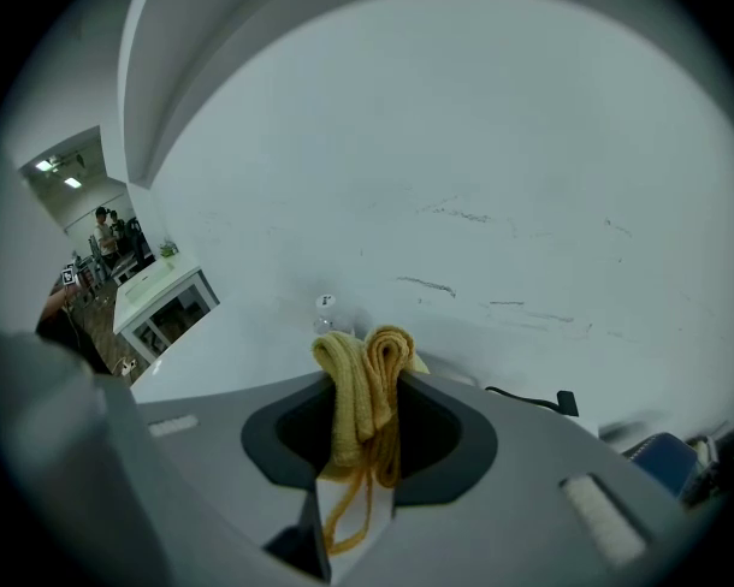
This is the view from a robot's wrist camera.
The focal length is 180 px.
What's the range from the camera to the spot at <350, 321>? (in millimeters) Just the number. 365
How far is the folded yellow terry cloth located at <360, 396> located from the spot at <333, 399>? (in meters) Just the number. 0.015
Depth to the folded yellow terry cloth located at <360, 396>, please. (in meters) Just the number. 0.092
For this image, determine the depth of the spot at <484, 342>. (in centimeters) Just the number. 24.0
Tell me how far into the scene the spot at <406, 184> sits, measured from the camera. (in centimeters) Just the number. 17.4
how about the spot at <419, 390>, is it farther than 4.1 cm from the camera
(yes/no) Yes
